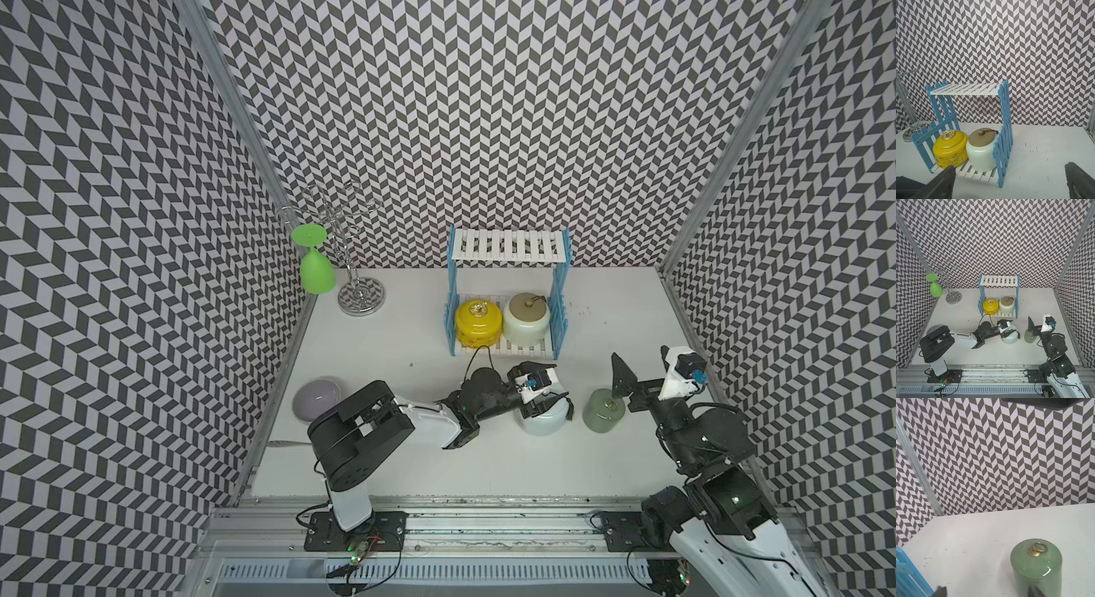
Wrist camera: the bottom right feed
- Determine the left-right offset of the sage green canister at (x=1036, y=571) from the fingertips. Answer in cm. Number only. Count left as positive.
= -8.1
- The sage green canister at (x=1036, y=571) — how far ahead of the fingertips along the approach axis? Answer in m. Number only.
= 0.079
